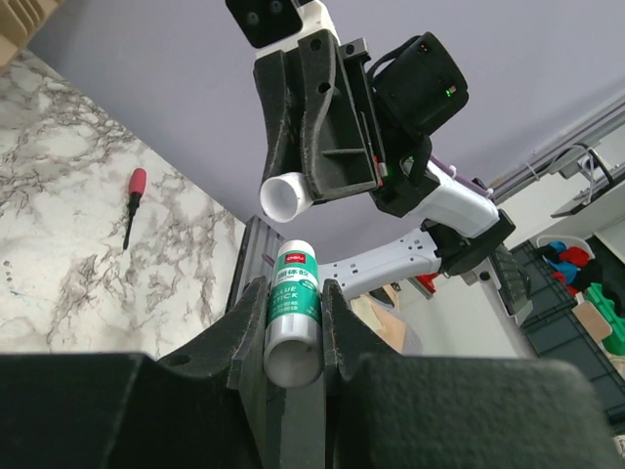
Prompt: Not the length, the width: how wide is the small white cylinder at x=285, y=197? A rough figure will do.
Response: About 0.02 metres

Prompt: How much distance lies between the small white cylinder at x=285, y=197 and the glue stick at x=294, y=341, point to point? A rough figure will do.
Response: About 0.10 metres

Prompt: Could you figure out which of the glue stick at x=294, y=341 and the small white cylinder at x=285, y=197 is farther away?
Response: The small white cylinder

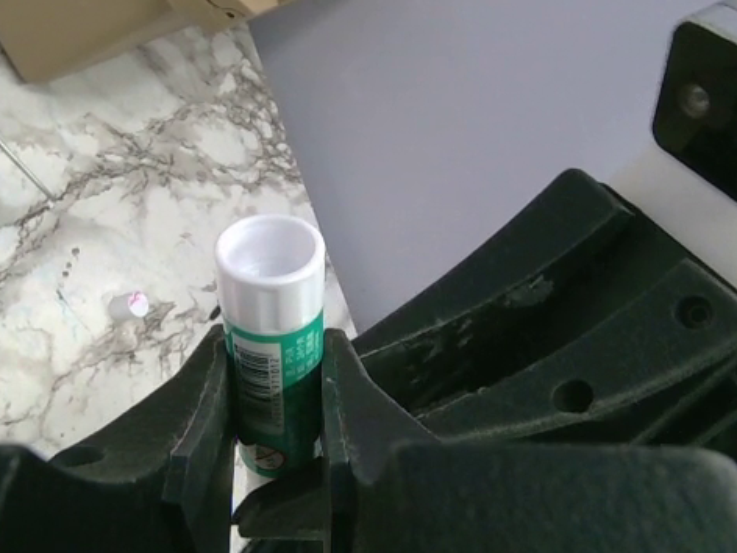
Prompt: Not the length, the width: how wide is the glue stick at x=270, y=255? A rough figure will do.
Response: About 0.02 metres

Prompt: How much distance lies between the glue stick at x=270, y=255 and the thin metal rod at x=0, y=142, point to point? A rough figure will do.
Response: About 0.36 metres

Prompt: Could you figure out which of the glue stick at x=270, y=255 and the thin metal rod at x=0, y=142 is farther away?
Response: The thin metal rod

